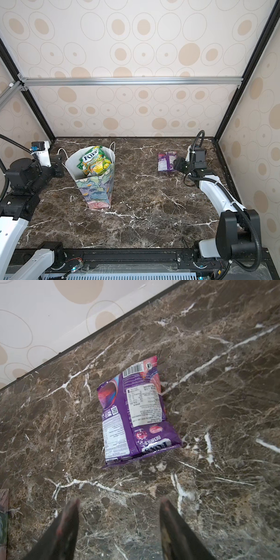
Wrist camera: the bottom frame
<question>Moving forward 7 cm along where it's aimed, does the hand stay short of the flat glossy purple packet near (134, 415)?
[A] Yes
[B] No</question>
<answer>A</answer>
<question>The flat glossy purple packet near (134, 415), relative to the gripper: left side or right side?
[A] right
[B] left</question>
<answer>A</answer>
